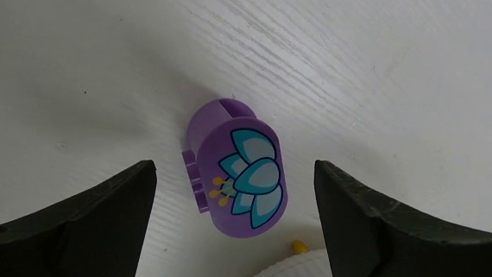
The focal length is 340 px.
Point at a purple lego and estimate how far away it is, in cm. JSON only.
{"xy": [232, 158], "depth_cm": 14.7}
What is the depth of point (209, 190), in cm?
15.0
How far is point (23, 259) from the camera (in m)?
0.06
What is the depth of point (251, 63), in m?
0.17
